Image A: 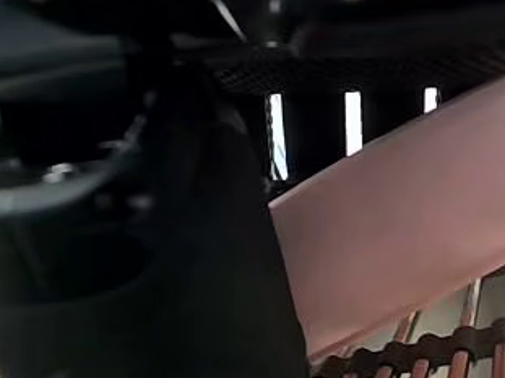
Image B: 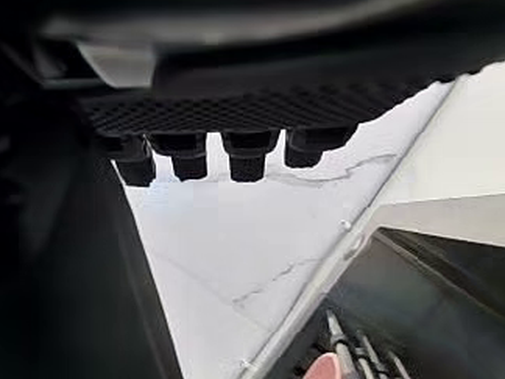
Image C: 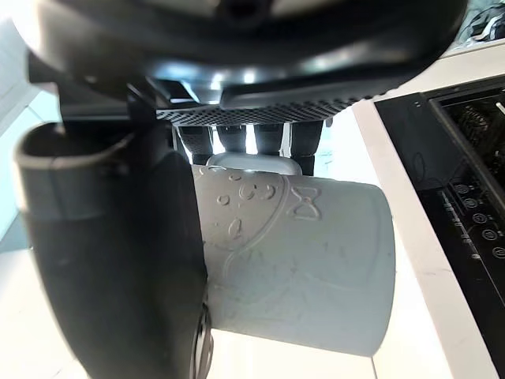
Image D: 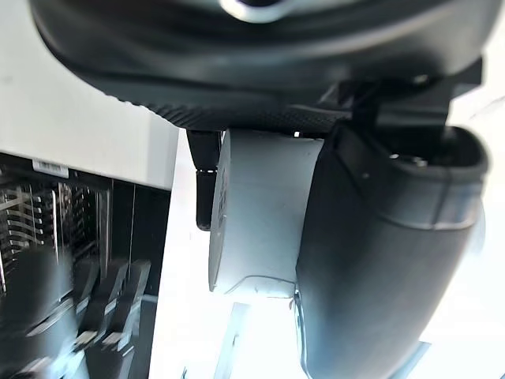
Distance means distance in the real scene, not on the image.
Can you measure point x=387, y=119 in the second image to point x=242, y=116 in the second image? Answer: Approximately 498 mm.
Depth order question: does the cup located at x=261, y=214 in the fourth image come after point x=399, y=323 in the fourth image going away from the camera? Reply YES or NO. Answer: YES.
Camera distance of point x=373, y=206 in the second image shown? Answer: Approximately 544 mm.
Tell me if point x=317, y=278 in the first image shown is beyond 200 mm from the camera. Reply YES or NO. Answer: NO.
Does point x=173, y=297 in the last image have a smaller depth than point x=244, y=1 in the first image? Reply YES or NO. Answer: NO.
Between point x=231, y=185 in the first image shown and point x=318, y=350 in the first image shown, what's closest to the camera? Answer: Point x=231, y=185 in the first image shown.
